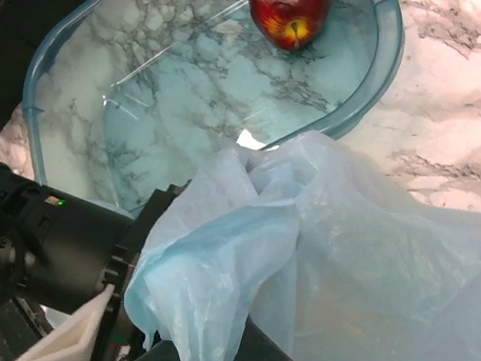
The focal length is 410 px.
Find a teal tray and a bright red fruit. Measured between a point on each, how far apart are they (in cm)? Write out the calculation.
Teal tray: pixel (157, 77), depth ≈ 47.9 cm
Bright red fruit: pixel (291, 14), depth ≈ 35.1 cm
Gap across the image ≈ 14.0 cm
Depth gap = 47.9 - 35.1 = 12.8 cm
Total distance = √(gap across the image² + depth gap²) = √(14.0² + 12.8²) = 19.0 cm
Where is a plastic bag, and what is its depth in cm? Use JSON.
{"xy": [465, 323], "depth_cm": 25.6}
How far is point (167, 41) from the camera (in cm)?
47.9
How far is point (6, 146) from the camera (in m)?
0.580
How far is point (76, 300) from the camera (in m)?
0.181
